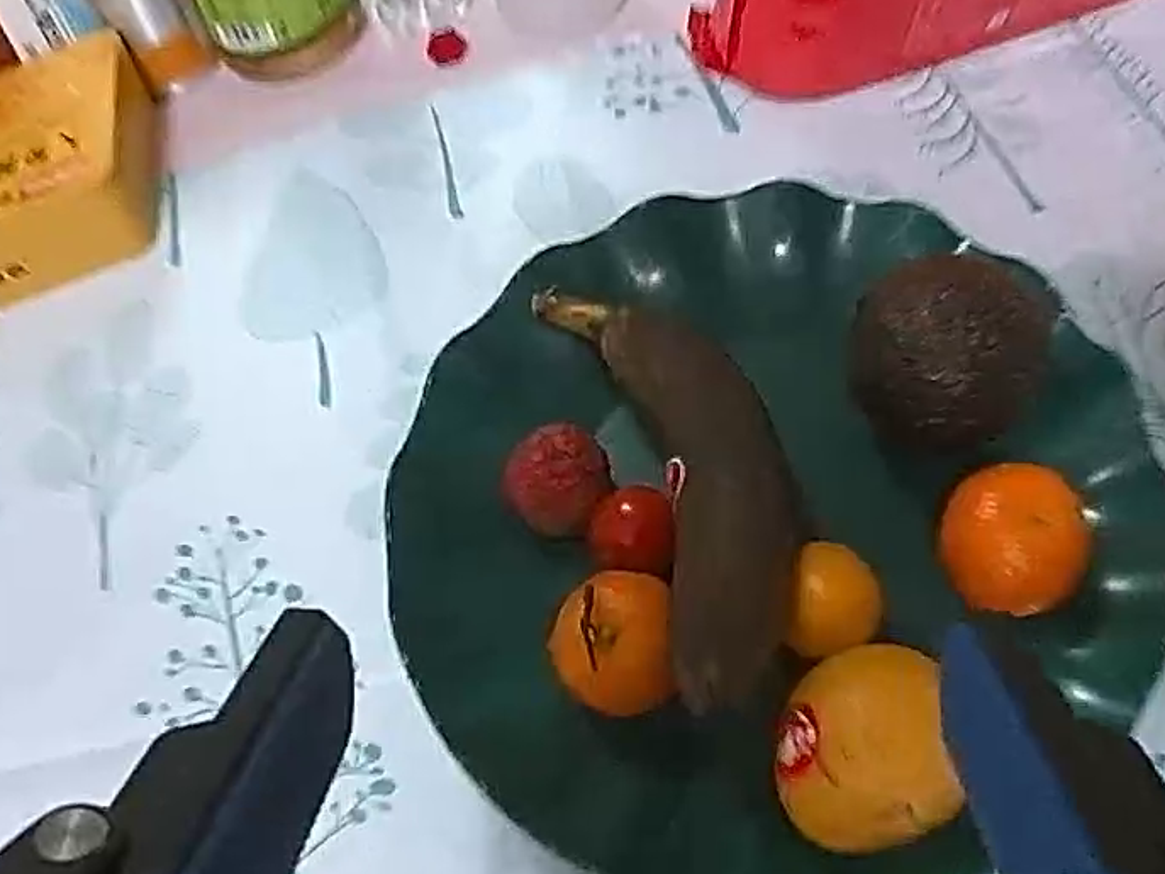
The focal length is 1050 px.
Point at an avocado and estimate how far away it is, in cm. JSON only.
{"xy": [950, 348], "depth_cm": 29.6}
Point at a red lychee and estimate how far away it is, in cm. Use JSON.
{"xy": [560, 476], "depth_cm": 30.7}
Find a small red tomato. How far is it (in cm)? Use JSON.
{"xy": [633, 530], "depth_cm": 29.6}
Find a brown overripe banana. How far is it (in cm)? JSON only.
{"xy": [726, 504], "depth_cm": 28.0}
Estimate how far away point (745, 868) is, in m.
0.253
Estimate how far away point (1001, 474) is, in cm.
29.0
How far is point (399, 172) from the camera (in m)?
0.417
